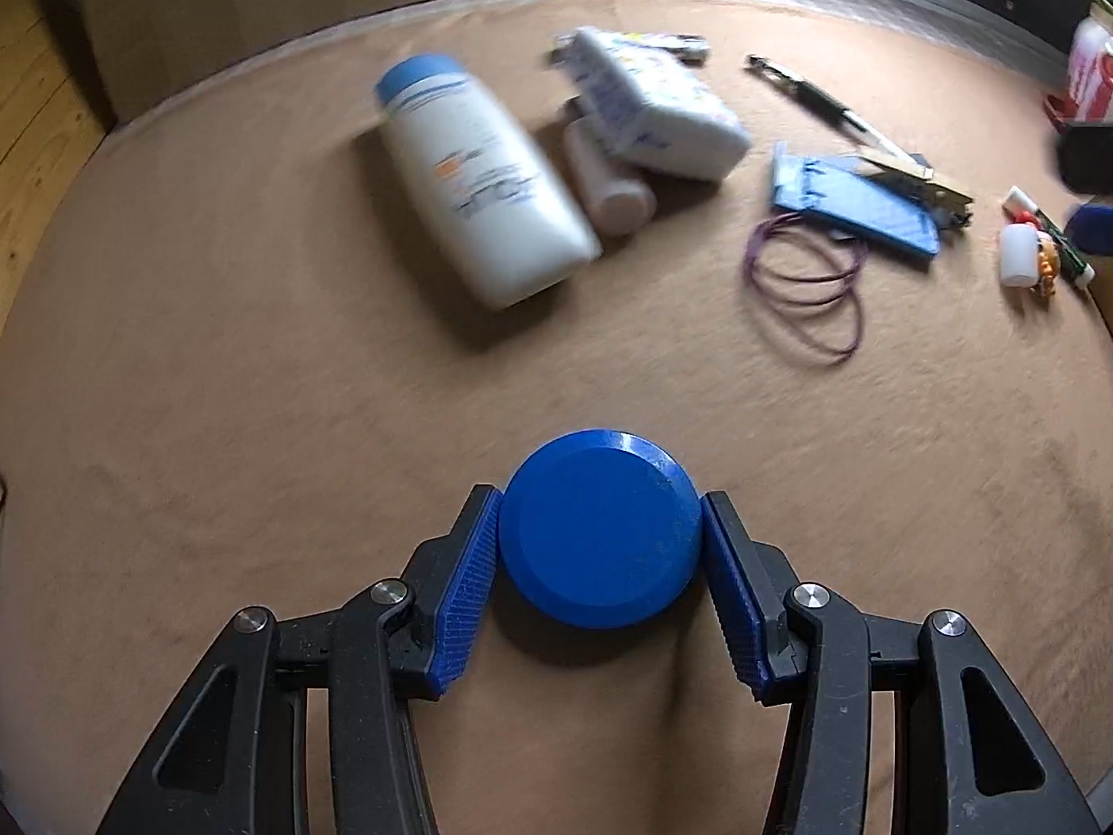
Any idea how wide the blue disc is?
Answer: 0.048 m
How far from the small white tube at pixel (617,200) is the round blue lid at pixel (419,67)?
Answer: 0.118 m
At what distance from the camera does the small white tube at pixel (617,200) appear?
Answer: 0.153 m
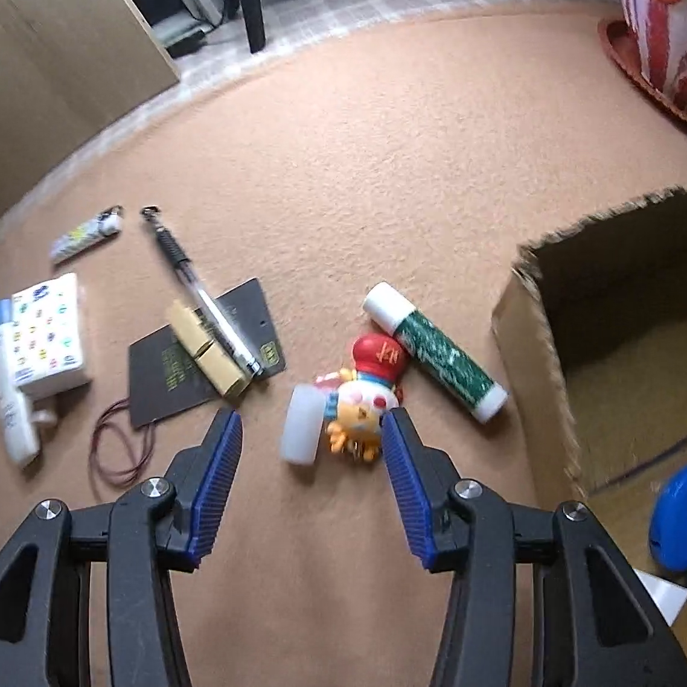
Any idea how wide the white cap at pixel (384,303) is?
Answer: 0.018 m
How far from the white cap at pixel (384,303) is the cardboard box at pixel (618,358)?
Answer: 0.108 m
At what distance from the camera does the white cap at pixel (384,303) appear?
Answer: 0.150 m
